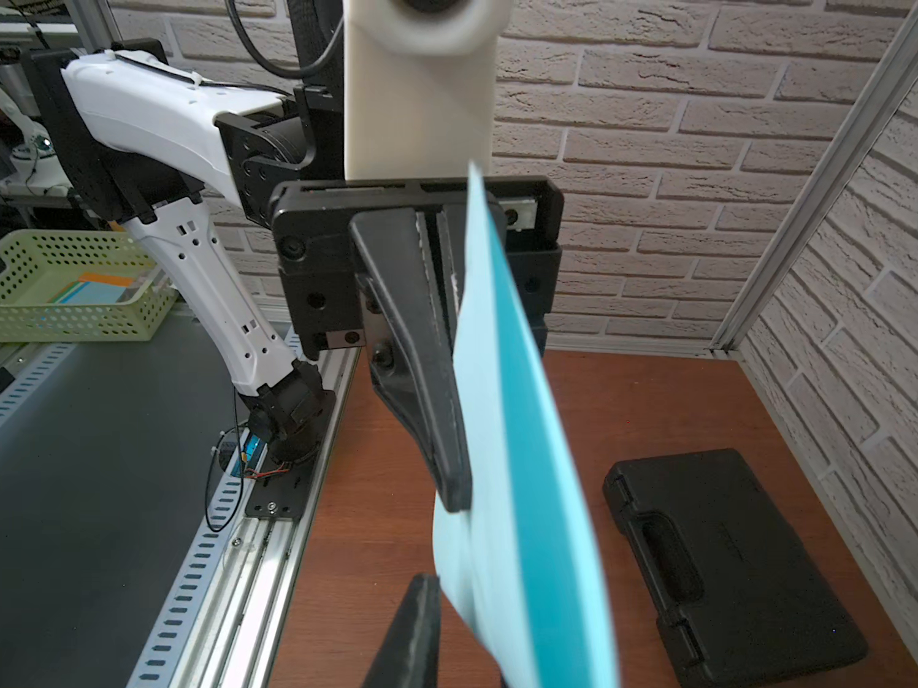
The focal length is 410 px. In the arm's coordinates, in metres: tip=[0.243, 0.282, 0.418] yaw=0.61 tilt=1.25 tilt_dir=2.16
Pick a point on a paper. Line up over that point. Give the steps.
Paper: pixel (531, 626)
Where the gripper would land: below the picture
Gap right in the picture ≈ 0.006 m
Gap up in the picture ≈ -0.013 m (measured parallel to the ground, though from here the point appears above the landing spot)
Picture right, in the arm's axes = (cos(yaw), sin(yaw)) = (cos(0.61), sin(0.61)) = (0.820, 0.573)
Picture up, in the arm's axes = (-sin(yaw), cos(yaw)) = (-0.573, 0.820)
Move = gap right × picture right + gap up × picture up = 0.006 × (0.820, 0.573) + (-0.013) × (-0.573, 0.820) = (0.012, -0.007) m
Target = tip + move = (0.243, 0.282) + (0.012, -0.007) = (0.255, 0.275) m
Distance to move = √(0.012² + (-0.007)²) = 0.014 m
Lined up before moving (within 0.02 m)? 0.014 < 0.02, so yes
